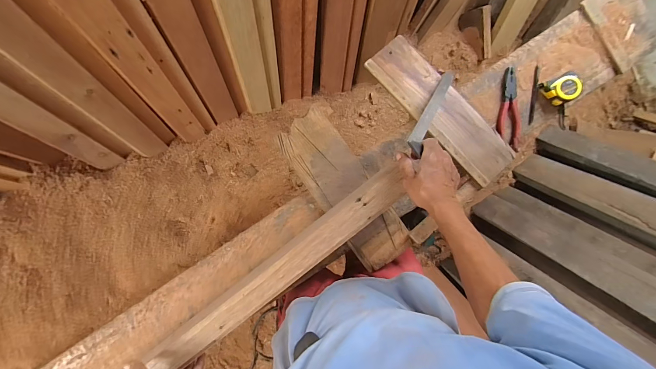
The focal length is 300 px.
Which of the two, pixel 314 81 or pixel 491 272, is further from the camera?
pixel 314 81

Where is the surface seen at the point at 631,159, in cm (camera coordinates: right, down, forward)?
(94.1, -7.8, 92.9)

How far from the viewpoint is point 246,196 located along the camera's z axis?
886 millimetres

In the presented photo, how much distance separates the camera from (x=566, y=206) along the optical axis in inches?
42.12

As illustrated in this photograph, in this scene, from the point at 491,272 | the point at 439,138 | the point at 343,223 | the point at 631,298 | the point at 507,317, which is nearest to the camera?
the point at 507,317

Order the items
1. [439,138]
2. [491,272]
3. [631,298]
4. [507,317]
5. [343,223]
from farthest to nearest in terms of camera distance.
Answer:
[631,298] > [439,138] > [343,223] > [491,272] > [507,317]

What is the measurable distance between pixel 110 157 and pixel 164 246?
0.273 meters

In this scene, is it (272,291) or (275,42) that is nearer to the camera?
(272,291)

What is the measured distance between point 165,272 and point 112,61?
56.2 centimetres

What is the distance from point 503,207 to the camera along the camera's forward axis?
1.181 m

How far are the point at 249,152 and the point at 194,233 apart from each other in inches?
11.09

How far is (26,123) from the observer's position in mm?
567

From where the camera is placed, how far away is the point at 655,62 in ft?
3.676

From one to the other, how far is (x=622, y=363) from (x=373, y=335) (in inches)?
9.22

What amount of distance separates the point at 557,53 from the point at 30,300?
1.359 m

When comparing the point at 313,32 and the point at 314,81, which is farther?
the point at 314,81

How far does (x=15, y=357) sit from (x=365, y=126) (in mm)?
1078

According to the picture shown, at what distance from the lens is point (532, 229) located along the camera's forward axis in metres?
1.046

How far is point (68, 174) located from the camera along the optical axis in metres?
0.776

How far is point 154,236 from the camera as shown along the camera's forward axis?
32.44 inches

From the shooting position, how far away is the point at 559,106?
67.4 centimetres

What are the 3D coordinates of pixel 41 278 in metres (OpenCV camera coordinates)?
(-0.694, 0.229, 0.727)

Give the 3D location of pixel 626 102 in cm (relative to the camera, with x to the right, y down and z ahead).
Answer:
(123.7, -33.8, 124.2)
